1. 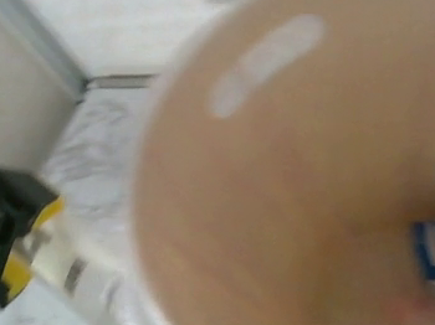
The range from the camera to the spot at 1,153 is 80.0 centimeters.
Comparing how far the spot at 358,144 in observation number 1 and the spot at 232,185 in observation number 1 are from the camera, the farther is the spot at 358,144 in observation number 1.
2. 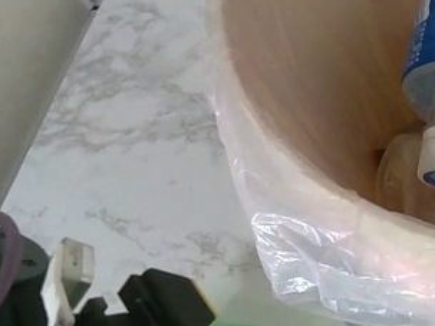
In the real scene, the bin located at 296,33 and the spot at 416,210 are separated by 10.5 centimeters, point to point.
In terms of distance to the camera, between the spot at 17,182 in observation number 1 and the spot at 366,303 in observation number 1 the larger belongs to the spot at 366,303 in observation number 1.
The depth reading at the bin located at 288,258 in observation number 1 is 41.3 centimeters.
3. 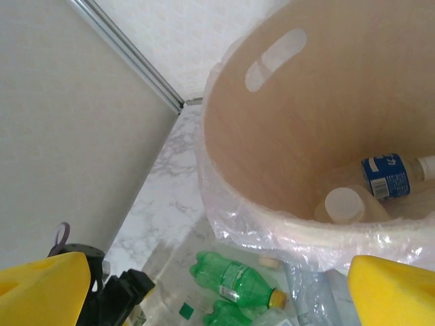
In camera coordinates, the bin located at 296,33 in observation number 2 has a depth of 27.5 centimeters.
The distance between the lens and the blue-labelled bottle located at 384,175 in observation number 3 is 36.6 centimeters.
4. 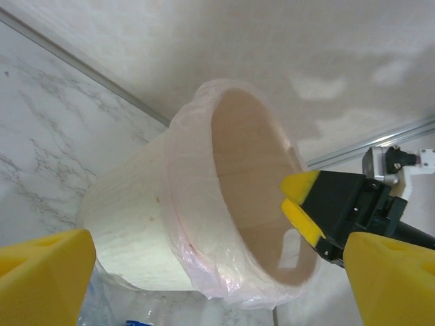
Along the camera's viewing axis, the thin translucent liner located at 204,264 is 25.7 centimeters out.
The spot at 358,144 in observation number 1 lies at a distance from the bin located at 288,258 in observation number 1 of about 10.8 centimeters.
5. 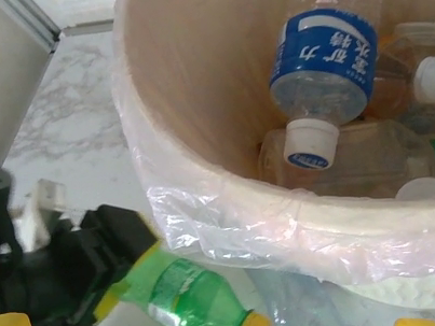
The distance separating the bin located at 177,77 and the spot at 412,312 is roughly 28.9 centimeters.
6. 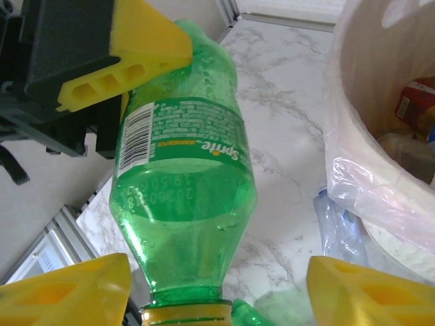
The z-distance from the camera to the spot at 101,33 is 10.5 centimeters.
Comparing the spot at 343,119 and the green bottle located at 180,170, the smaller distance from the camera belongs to the green bottle located at 180,170.
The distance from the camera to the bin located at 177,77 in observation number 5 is 25.8 centimeters.
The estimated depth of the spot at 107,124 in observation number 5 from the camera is 63.4 centimeters.
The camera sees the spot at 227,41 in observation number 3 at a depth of 62.1 centimeters.
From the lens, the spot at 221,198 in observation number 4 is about 23.4 centimeters away.
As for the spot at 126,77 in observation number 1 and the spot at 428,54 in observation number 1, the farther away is the spot at 126,77 in observation number 1.
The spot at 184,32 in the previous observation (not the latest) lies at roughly 27.0 centimeters from the camera.
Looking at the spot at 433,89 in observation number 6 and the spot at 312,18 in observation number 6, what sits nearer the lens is the spot at 433,89 in observation number 6.
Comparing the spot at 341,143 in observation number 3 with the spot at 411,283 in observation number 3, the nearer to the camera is the spot at 411,283 in observation number 3.
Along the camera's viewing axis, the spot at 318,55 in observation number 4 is 54.4 centimeters out.
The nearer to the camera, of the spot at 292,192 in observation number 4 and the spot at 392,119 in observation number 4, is the spot at 292,192 in observation number 4.
